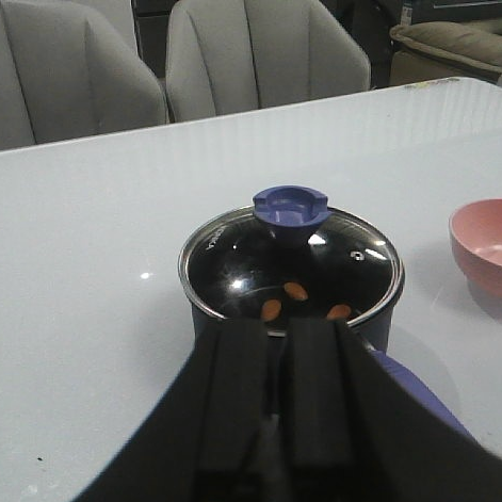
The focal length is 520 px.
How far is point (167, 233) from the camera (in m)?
0.608
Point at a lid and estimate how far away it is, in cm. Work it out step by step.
Pixel: (260, 242)
Opposite edges: (180, 274), (391, 246)
Apparent size = √((391 - 180)² + (274 - 246)²) = 213 px
Physical size ≈ 16.7 cm
Depth = focal length · physical size / apparent size = 520 · 16.7 / 213 = 40.8 cm
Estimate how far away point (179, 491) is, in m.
0.065
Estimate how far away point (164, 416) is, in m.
0.081
